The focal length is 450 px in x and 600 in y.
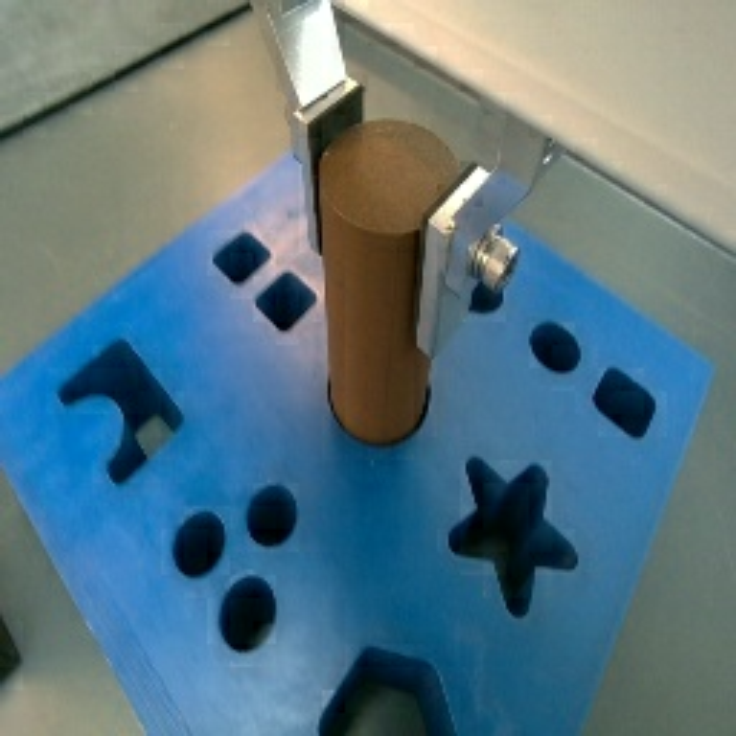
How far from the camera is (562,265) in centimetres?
22.8

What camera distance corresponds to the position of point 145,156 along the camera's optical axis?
0.351 m

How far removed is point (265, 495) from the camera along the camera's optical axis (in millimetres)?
172

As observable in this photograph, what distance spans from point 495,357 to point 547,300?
0.133 ft

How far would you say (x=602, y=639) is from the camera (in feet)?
0.487

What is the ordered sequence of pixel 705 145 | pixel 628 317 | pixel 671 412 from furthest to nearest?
pixel 628 317, pixel 671 412, pixel 705 145

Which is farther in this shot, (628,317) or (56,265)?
(56,265)

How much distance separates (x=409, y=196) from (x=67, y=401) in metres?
0.162

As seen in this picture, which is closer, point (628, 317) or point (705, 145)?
point (705, 145)

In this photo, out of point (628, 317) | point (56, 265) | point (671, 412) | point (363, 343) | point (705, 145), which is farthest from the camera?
point (56, 265)

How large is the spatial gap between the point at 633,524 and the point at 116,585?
187 mm

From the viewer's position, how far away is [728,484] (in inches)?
9.04

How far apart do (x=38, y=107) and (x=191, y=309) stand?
281 mm

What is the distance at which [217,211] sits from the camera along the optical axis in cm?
24.1

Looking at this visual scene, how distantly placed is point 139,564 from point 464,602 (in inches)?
4.45

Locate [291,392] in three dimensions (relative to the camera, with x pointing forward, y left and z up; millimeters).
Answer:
(189, 29, -8)

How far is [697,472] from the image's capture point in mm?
232

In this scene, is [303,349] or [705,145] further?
[303,349]

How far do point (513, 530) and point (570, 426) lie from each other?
4.4cm

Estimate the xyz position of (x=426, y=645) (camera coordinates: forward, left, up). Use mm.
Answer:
(146, -22, -68)

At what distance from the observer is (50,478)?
16.9cm

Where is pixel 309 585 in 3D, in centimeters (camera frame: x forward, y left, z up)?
(15.4, 1.7, -5.6)

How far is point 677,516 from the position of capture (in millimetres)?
221
